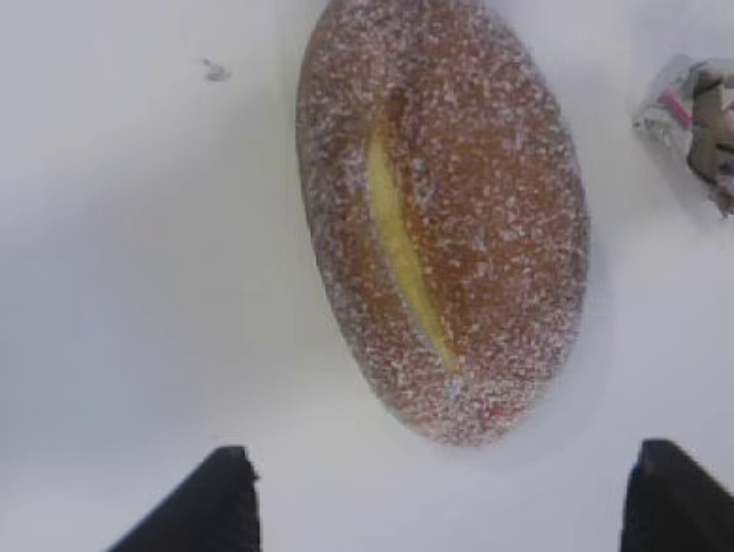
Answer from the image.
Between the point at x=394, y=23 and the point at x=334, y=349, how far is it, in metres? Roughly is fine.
0.09
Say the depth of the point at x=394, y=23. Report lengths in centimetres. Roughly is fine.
20
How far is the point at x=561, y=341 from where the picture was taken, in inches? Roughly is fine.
8
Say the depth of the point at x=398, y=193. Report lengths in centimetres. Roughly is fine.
19
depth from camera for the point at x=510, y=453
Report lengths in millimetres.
260
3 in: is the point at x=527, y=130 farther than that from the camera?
Yes.
